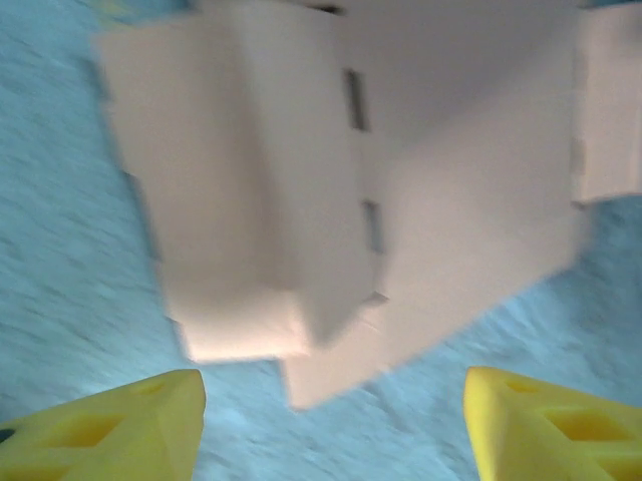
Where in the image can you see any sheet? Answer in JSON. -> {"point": [351, 170]}
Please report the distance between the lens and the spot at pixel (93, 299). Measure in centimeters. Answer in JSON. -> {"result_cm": 11.1}
